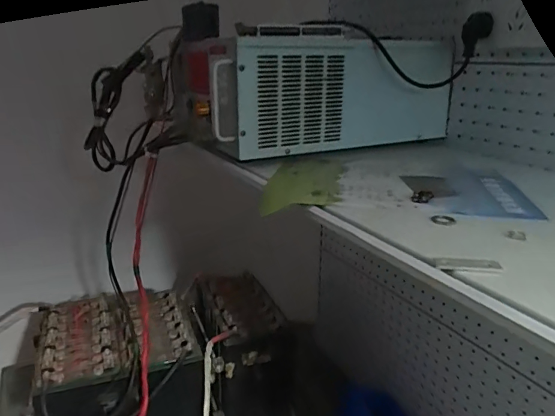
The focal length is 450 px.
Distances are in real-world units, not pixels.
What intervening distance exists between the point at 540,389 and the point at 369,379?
1.183 ft

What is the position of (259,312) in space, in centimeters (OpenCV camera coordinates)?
(-3.7, 21.4, 92.6)

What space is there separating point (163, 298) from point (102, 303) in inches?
4.85

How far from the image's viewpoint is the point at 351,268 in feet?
3.441

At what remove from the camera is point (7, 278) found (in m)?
1.004

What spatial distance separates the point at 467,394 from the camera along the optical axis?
0.801m

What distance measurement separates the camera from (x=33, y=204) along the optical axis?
81.1 centimetres

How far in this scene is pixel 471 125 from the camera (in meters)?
0.726

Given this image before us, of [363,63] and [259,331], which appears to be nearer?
[363,63]

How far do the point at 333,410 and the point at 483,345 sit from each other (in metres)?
0.343

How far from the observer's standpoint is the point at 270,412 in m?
0.918

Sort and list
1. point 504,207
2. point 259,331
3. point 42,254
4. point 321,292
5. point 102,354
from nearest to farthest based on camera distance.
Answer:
1. point 504,207
2. point 102,354
3. point 259,331
4. point 42,254
5. point 321,292

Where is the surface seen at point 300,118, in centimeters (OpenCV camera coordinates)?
(3.3, -12.6, 63.8)

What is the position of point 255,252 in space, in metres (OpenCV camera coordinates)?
(-0.061, 0.124, 1.274)

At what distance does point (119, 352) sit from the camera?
2.588ft

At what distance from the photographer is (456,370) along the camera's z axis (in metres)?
0.815

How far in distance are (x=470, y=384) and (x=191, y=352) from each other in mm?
491

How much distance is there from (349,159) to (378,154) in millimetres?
56

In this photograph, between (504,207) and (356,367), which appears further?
(356,367)

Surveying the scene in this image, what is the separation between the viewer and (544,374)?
0.666 meters

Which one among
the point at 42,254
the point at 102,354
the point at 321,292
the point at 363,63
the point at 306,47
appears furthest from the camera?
the point at 321,292

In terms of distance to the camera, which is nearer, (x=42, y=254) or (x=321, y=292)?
(x=42, y=254)

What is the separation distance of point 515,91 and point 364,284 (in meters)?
0.513
